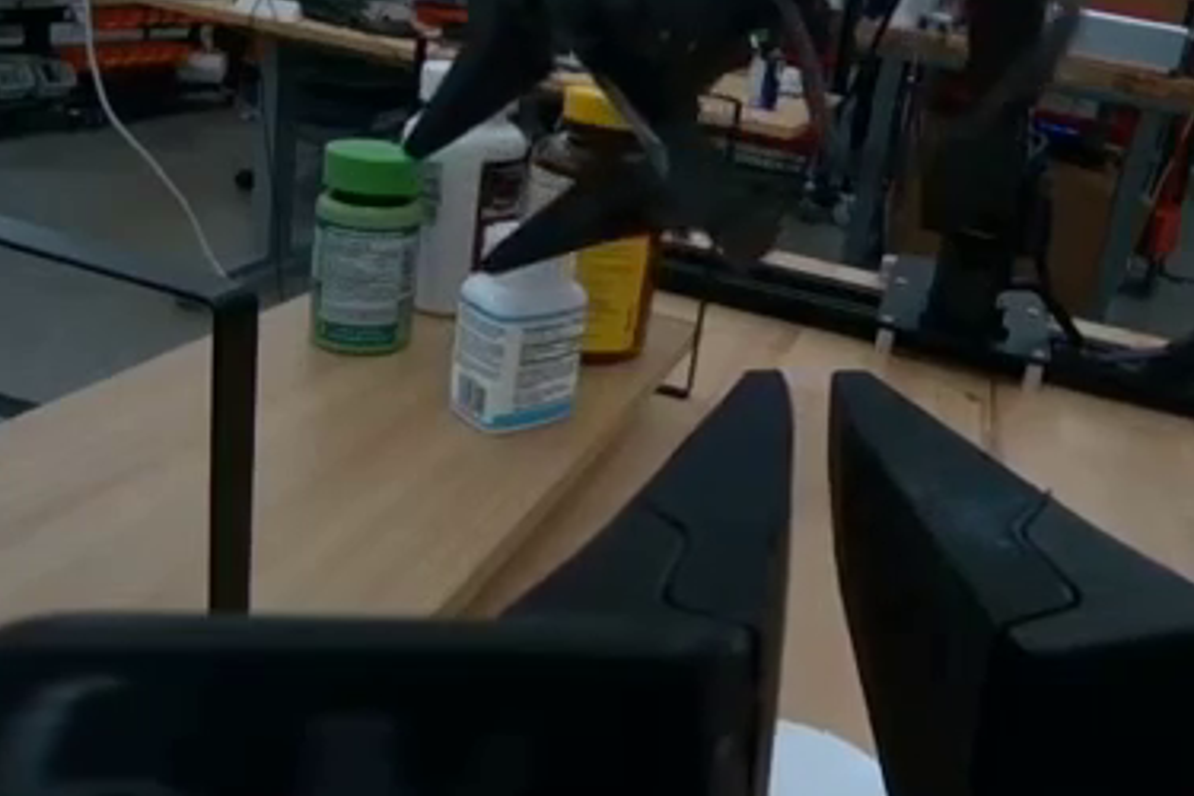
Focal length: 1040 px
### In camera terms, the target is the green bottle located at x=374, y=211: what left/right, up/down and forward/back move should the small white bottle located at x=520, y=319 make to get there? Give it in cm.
7.2cm to the left, 4.8cm up and 2.2cm forward

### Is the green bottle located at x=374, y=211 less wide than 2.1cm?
no

